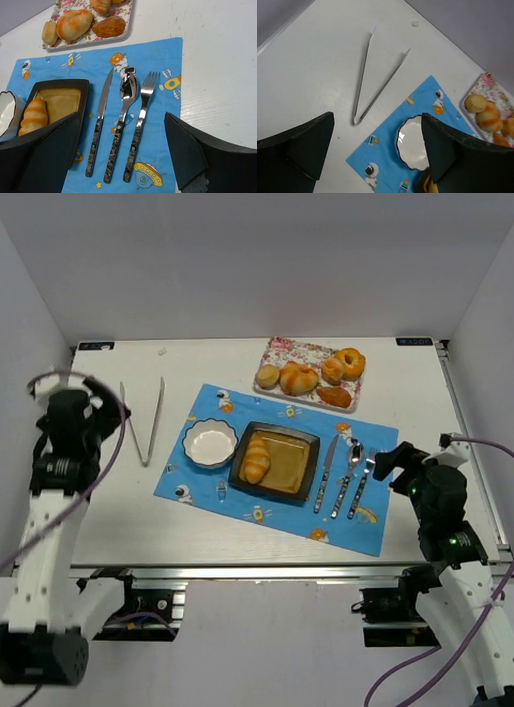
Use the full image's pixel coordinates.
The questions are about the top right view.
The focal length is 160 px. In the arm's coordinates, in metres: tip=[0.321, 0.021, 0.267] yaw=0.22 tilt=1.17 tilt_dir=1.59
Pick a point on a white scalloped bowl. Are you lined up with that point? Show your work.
White scalloped bowl: pixel (413, 142)
Spot straight below the gripper: (336, 128)
Error right in the image ≈ 0.209 m
Error up in the image ≈ -0.036 m
Image right, in the arm's axes = (cos(yaw), sin(yaw)) = (cos(0.22), sin(0.22)) = (0.976, 0.218)
Image up, in the arm's axes = (-sin(yaw), cos(yaw)) = (-0.218, 0.976)
Move = error right × image right + error up × image up = 0.209 × (0.976, 0.218) + (-0.036) × (-0.218, 0.976) = (0.212, 0.010) m
Goal = tip + move = (0.321, 0.021) + (0.212, 0.010) = (0.533, 0.031) m
Length of the move = √(0.212² + 0.010²) = 0.212 m
Lined up (within 0.02 m)? 0.212 ≥ 0.02, so no
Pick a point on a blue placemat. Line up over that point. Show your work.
Blue placemat: pixel (385, 161)
Spot straight below the gripper: (336, 128)
Error right in the image ≈ 0.129 m
Error up in the image ≈ -0.080 m
Image right, in the arm's axes = (cos(yaw), sin(yaw)) = (cos(0.22), sin(0.22)) = (0.976, 0.218)
Image up, in the arm's axes = (-sin(yaw), cos(yaw)) = (-0.218, 0.976)
Move = error right × image right + error up × image up = 0.129 × (0.976, 0.218) + (-0.080) × (-0.218, 0.976) = (0.143, -0.050) m
Goal = tip + move = (0.321, 0.021) + (0.143, -0.050) = (0.464, -0.029) m
Length of the move = √(0.143² + (-0.050)²) = 0.151 m
Lined up before moving (within 0.02 m)? 0.151 ≥ 0.02, so no
